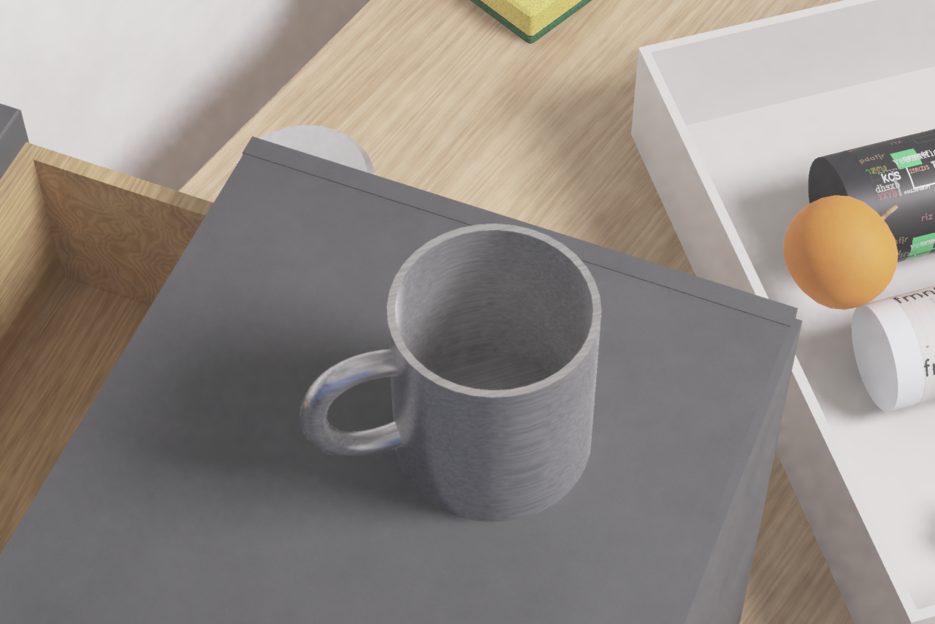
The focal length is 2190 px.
Estimate depth: the mug near [480, 339].
Options: 162.0 cm | 87.3 cm | 47.0 cm
87.3 cm
Estimate depth: the point at [919, 9].
Options: 127.5 cm | 73.7 cm | 24.6 cm | 42.6 cm
127.5 cm
Estimate depth: the point at [816, 538].
Options: 113.4 cm | 58.7 cm
113.4 cm
